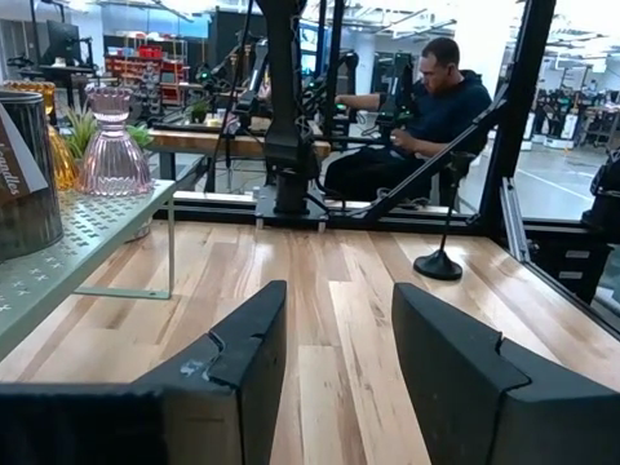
In this picture, how far from the camera is the spot at (133, 71)? Answer in a sentence.
Answer: The spot at (133, 71) is at a depth of 335.0 cm.
Which of the spot at (598, 116) and the spot at (559, 339) is the camera farther from? Answer in a sentence.
Answer: In this photo, of the spot at (598, 116) and the spot at (559, 339), the more distant one is the spot at (598, 116).
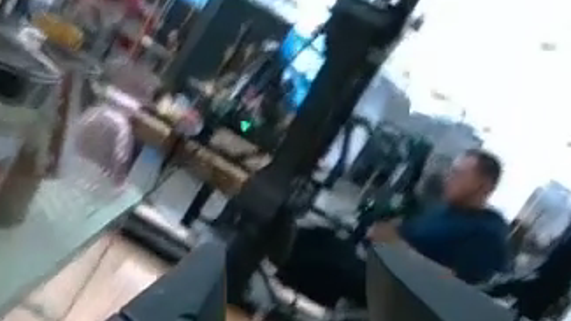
In this picture, how far from the camera is the spot at (536, 139)? Answer in a sentence.
Answer: The spot at (536, 139) is at a depth of 374.0 cm.
Which of the spot at (380, 318) and the spot at (46, 216) is the camera farther from? Answer in a sentence.
Answer: In this photo, of the spot at (380, 318) and the spot at (46, 216), the more distant one is the spot at (46, 216).
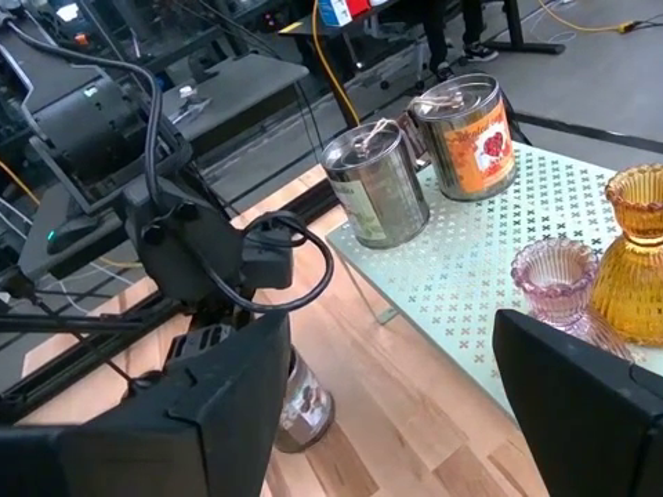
In this picture, how far from the camera is the spot at (591, 450)? Answer in a sentence.
Answer: The spot at (591, 450) is at a depth of 6.8 cm.
Which of the spot at (456, 387) and the spot at (95, 362) is the camera farther from? Answer in a sentence.
Answer: In this photo, of the spot at (456, 387) and the spot at (95, 362), the more distant one is the spot at (95, 362).
